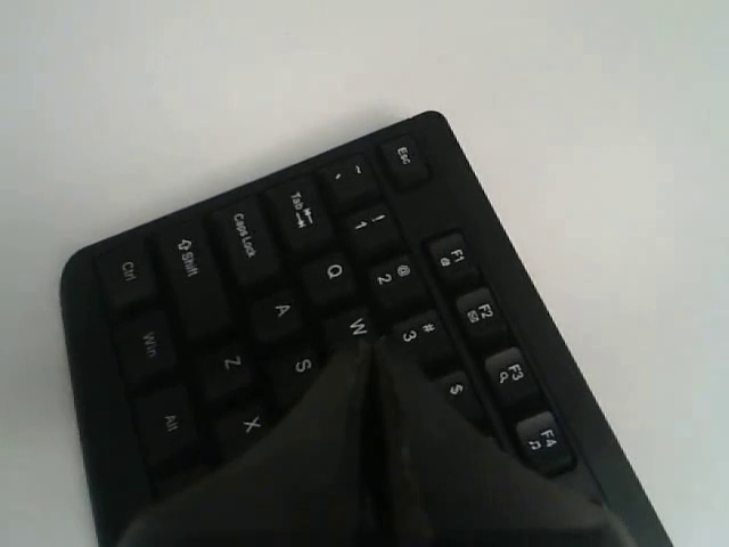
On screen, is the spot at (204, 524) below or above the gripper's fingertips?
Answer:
Below.
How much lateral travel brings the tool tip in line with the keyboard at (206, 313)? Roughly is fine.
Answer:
Left: 5 centimetres.
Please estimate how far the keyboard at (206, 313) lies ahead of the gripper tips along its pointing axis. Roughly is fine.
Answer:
About 5 centimetres.
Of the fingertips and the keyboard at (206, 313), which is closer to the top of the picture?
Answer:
The keyboard at (206, 313).
